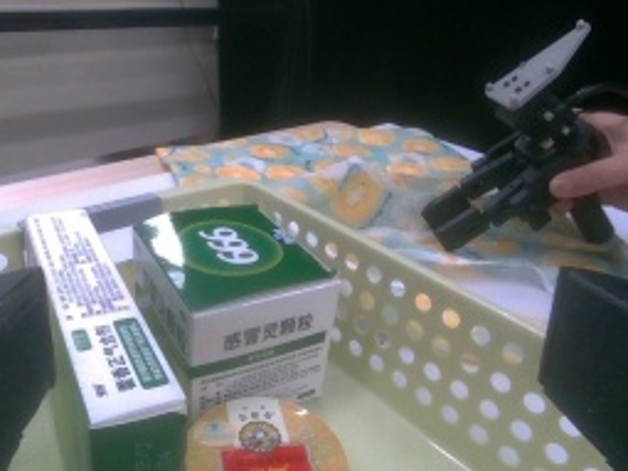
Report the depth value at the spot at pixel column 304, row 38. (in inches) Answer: Measured from the camera, the spot at pixel column 304, row 38 is 59.5 in away.
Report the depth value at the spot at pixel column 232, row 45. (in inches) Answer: Measured from the camera, the spot at pixel column 232, row 45 is 60.9 in away.
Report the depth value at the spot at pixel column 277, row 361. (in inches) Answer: Measured from the camera, the spot at pixel column 277, row 361 is 10.0 in away.
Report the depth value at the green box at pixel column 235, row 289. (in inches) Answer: Measured from the camera, the green box at pixel column 235, row 289 is 9.2 in away.
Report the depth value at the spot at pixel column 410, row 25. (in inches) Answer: Measured from the camera, the spot at pixel column 410, row 25 is 47.2 in away.
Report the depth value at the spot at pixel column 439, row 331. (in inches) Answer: Measured from the camera, the spot at pixel column 439, row 331 is 10.3 in away.
